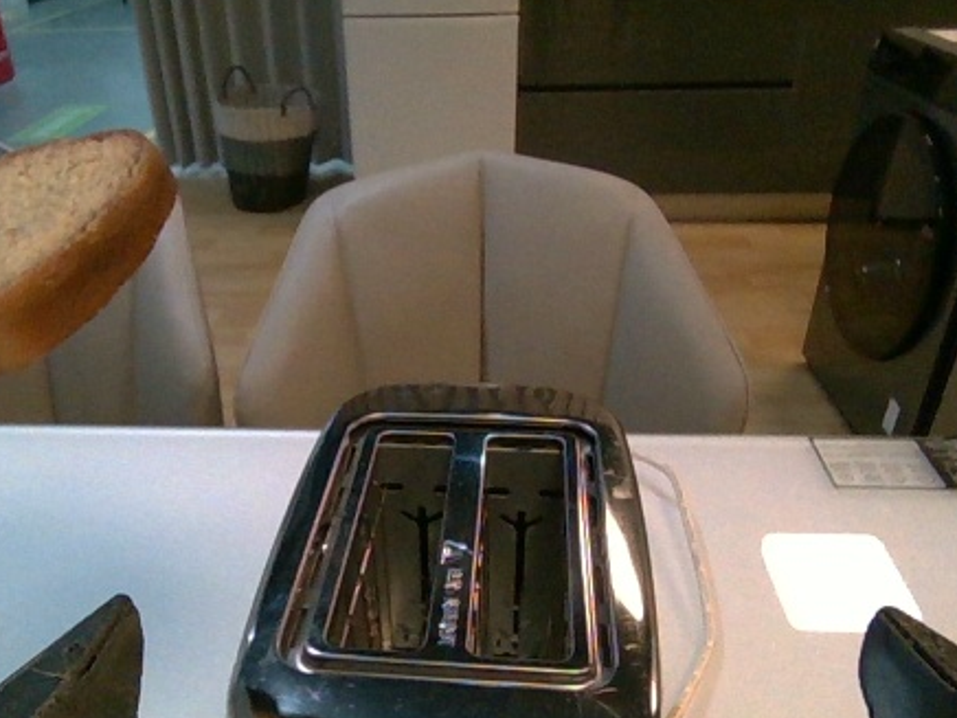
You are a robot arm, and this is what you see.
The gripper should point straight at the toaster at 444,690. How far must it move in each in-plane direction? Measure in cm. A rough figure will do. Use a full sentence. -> Getting the TCP in line with the toaster at 444,690 takes 0cm to the left and 15cm down.
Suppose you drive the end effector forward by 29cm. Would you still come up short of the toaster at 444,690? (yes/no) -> No.
